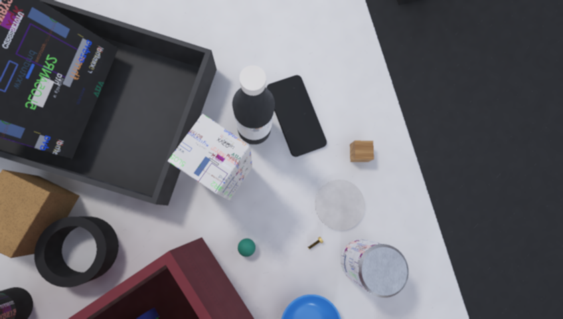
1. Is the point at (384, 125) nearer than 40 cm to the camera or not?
no
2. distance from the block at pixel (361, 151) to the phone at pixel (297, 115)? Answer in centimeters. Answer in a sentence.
The distance of the block at pixel (361, 151) from the phone at pixel (297, 115) is about 13.0 cm.
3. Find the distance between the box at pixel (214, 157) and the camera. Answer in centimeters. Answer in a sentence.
The camera is separated from the box at pixel (214, 157) by 40.2 cm.
